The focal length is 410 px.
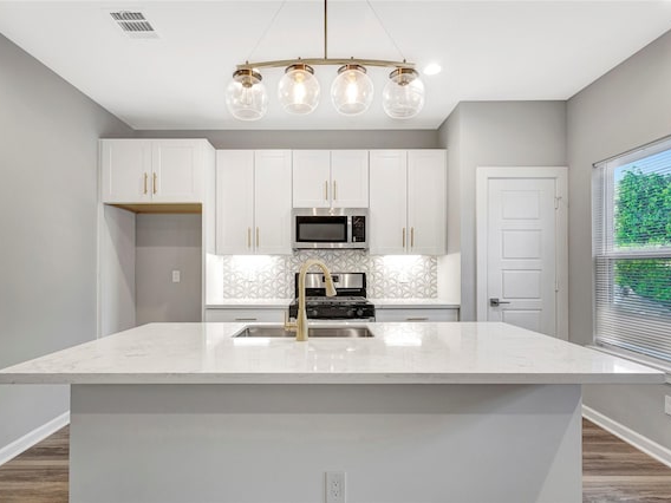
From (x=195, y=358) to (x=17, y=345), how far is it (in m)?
1.96

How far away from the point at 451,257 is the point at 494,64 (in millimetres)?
1687

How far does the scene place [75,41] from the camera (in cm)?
264

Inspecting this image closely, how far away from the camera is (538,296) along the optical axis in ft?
12.0

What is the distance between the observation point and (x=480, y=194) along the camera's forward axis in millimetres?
3669

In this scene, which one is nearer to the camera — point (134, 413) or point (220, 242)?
point (134, 413)

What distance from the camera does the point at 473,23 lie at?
2508 millimetres

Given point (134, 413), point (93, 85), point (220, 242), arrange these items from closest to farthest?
point (134, 413)
point (93, 85)
point (220, 242)

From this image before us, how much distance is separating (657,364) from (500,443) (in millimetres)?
1818

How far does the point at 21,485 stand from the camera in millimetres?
2300

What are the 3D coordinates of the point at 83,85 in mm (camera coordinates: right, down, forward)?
(-2017, -1326, 3274)

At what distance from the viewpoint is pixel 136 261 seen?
14.1 feet

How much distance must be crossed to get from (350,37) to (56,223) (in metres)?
2.51

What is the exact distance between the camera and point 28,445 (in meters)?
2.78

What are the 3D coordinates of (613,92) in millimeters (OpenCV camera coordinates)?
(2036, -1164, 3082)

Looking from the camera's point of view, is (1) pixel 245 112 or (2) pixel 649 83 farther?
(2) pixel 649 83

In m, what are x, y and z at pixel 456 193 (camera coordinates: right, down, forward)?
(1.10, -0.53, 3.79)

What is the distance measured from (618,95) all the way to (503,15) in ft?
4.07

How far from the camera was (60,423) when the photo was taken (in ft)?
10.3

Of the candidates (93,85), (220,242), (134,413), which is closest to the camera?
(134,413)

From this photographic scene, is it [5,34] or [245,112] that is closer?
[245,112]

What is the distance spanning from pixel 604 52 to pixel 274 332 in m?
2.87

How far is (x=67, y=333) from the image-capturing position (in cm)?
321
